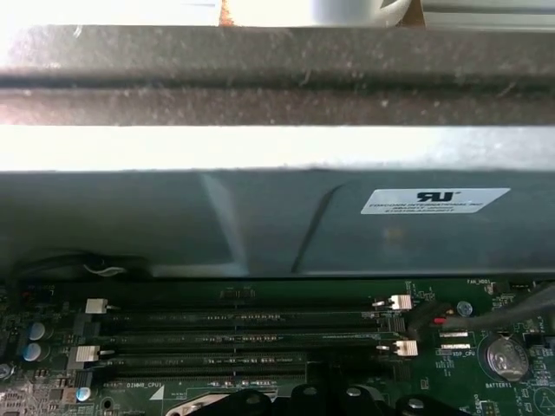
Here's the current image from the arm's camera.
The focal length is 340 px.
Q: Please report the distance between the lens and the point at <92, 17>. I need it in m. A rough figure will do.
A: 0.26
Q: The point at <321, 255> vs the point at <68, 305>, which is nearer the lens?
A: point at <321, 255>
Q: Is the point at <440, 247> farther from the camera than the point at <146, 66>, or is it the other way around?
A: point at <440, 247>
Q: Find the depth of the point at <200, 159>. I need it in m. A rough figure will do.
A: 0.04
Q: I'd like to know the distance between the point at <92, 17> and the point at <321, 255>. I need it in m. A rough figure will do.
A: 0.27
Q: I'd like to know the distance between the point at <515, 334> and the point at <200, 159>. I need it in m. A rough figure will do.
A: 0.20
